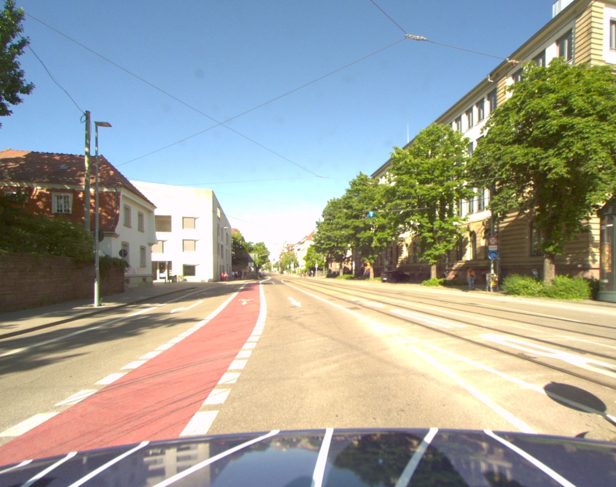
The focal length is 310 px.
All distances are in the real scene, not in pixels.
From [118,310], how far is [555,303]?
21.4 m

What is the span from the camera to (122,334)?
9.16 m

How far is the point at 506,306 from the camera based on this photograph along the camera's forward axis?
41.8 ft

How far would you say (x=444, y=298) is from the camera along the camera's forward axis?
16836 millimetres

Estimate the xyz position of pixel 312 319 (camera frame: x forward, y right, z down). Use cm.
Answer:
(1052, 19, 268)

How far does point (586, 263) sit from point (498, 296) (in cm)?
667

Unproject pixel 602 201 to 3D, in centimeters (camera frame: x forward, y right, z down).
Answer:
(1558, 1574, -223)

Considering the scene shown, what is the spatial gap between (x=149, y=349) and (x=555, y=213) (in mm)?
19353

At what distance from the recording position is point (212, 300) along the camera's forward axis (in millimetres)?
18579

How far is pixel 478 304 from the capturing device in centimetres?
1335

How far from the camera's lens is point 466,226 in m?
31.8

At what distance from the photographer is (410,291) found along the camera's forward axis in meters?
23.0

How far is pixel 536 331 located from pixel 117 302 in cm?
1933

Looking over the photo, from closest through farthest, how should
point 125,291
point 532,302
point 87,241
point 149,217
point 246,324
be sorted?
point 246,324, point 532,302, point 87,241, point 125,291, point 149,217

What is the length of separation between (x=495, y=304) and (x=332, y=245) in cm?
4412

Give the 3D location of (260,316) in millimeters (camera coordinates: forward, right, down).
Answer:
(11596, -1748, 2803)

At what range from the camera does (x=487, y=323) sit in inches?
342

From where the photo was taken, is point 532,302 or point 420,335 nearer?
point 420,335

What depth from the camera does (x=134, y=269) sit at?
2757 centimetres

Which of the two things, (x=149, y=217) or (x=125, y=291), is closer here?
(x=125, y=291)

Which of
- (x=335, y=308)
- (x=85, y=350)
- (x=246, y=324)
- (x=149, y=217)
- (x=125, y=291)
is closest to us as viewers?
(x=85, y=350)

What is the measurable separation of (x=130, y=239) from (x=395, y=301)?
2277cm

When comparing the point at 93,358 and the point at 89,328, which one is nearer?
the point at 93,358
